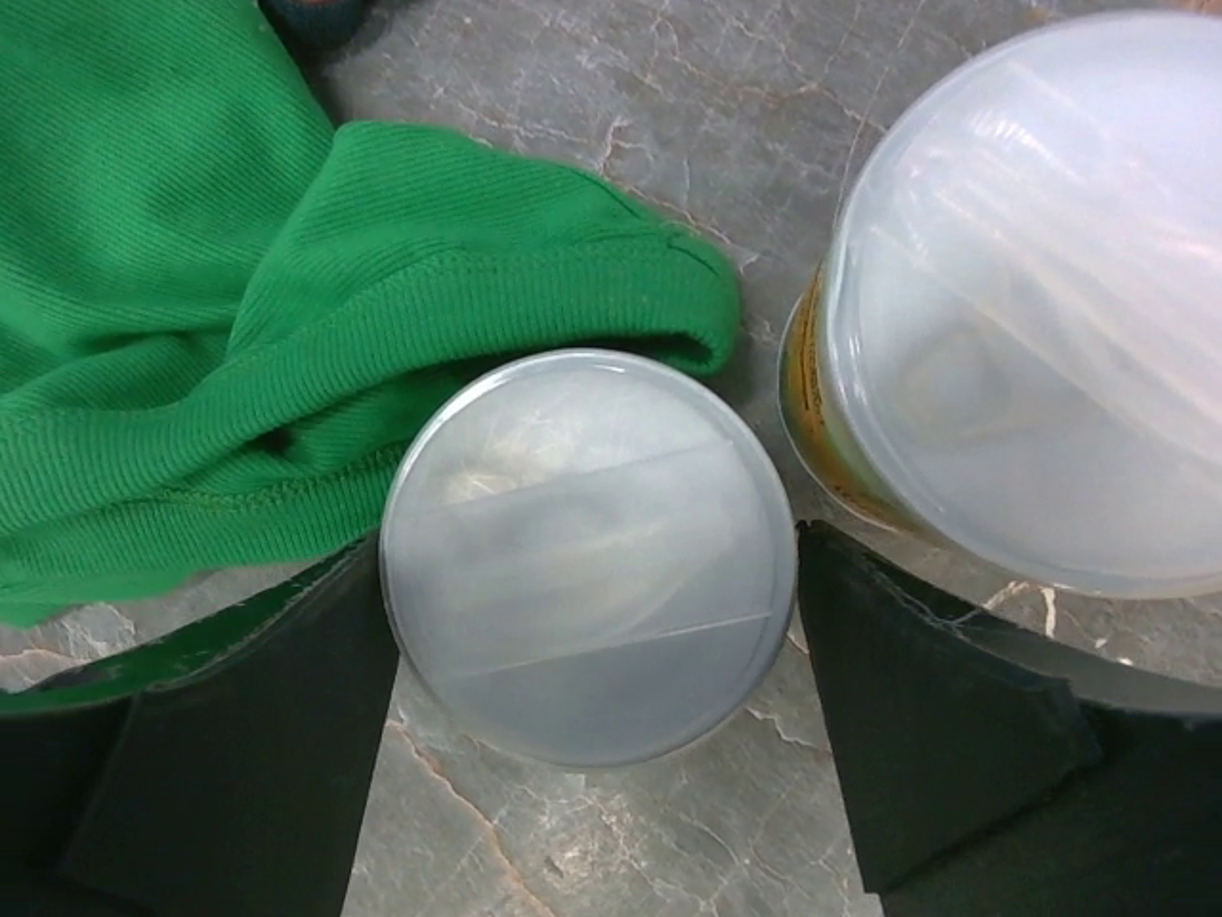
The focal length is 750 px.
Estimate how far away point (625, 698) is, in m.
0.117
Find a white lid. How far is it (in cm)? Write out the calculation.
Location: (1024, 306)
Endpoints: (1022, 37), (1022, 574)
Apparent span = 574 − 37 = 537 px
Real span ≈ 7.0 cm
Distance from the camera = focal length × real span ÷ apparent span = 750 × 7.0 ÷ 537 = 9.8 cm
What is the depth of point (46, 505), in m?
0.150
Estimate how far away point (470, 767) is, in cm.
19.1
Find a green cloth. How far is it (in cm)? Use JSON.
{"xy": [249, 291], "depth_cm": 16.5}
